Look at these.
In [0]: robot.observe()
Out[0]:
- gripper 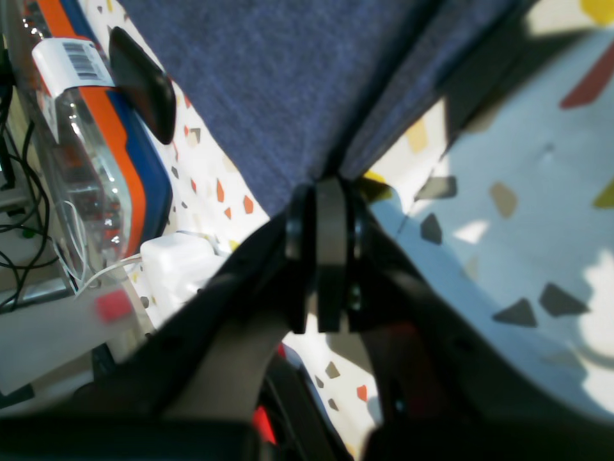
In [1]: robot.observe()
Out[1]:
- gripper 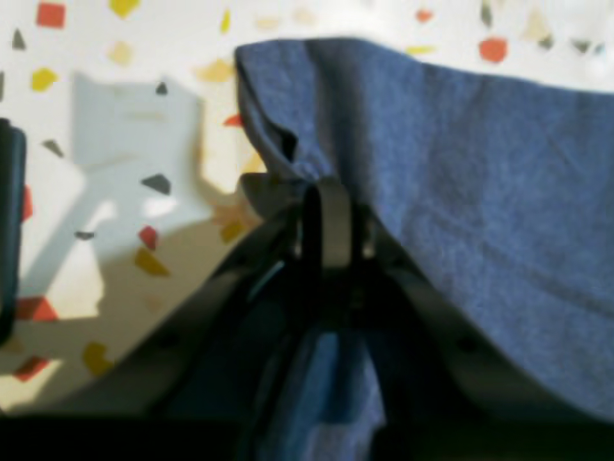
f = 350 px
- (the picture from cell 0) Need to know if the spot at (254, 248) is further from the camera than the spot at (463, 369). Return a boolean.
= True
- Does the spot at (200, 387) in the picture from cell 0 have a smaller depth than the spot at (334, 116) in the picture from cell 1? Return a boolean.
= True
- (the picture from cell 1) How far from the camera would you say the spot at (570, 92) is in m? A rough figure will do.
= 0.16
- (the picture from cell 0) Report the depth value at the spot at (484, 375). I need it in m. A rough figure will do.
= 0.06
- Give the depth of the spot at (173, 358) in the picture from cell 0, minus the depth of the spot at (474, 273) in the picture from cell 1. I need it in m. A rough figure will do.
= -0.08
